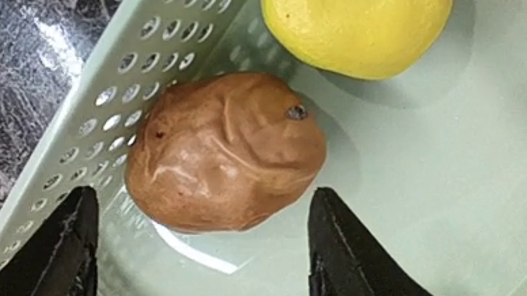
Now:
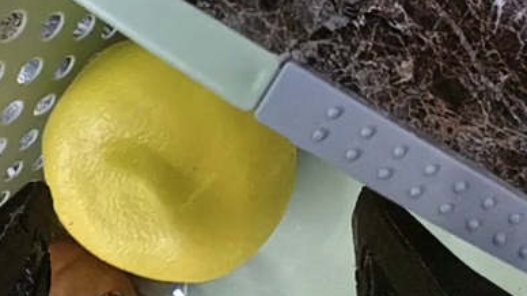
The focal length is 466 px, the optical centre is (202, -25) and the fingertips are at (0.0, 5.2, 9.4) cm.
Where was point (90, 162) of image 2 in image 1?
out of view
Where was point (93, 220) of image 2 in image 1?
[313, 7]
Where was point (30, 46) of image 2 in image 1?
out of view
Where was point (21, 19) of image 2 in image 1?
out of view
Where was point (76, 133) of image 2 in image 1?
out of view
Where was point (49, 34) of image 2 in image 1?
out of view
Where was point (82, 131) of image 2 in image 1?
out of view
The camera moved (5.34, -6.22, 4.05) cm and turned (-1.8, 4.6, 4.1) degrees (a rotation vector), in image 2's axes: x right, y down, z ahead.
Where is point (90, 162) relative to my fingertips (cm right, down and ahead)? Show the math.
In image 1: out of view, so can't triangulate
Depth ≈ 10.9 cm
Right of the camera ≈ -2.8 cm
Down from the camera ≈ 4.7 cm
Offset = (right, down, depth) - fingertips = (-2.8, 4.7, 10.9) - (0.0, 5.2, 9.4) = (-2.8, -0.5, 1.5) cm
Between the fingers? no
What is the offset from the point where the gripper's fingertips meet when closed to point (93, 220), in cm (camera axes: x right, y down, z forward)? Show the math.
In image 1: (313, 7)
Lens distortion: too large to triangulate
Depth ≈ 10.9 cm
Right of the camera ≈ -2.9 cm
Down from the camera ≈ 6.5 cm
Offset = (right, down, depth) - fingertips = (-2.9, 6.5, 10.9) - (0.0, 5.2, 9.4) = (-2.9, 1.3, 1.5) cm
Between the fingers? maybe
